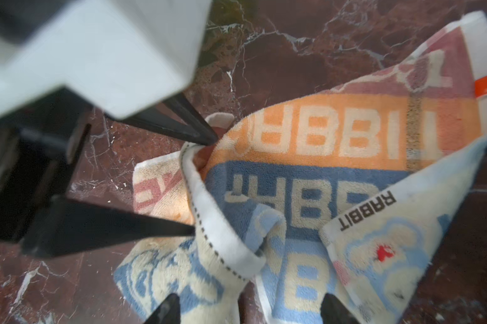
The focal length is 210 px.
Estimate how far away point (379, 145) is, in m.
0.19
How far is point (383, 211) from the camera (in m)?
0.17
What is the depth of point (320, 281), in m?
0.17
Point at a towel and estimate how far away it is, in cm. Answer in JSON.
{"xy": [326, 193], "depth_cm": 18.8}
